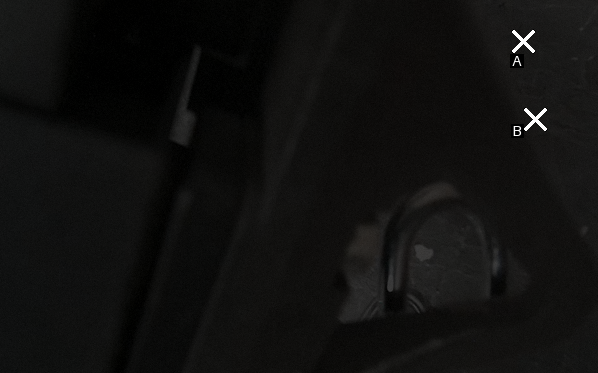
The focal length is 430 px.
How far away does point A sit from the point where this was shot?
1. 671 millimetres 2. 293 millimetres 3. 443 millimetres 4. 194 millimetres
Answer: 4
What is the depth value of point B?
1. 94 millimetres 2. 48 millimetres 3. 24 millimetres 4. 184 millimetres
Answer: 4
